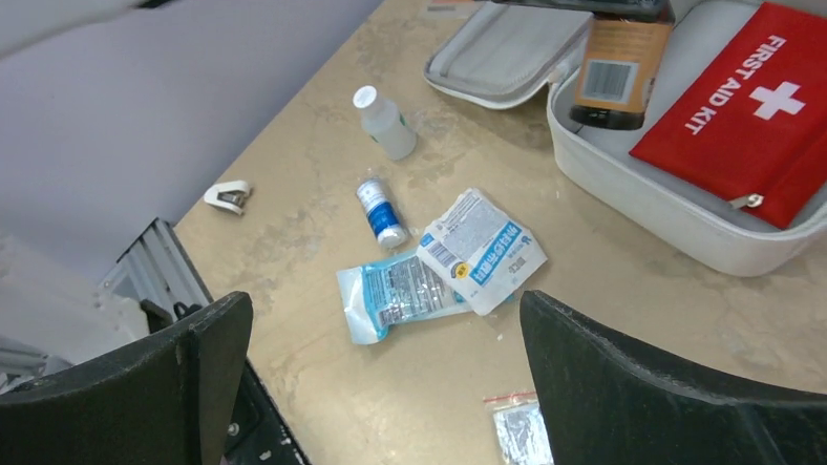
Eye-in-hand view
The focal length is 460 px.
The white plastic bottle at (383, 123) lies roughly 38.8 cm from the fingertips.
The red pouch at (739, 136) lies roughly 39.4 cm from the fingertips.
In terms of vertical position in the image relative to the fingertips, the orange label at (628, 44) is further up.
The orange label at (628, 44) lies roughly 22.0 cm from the fingertips.
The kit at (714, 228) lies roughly 29.5 cm from the fingertips.
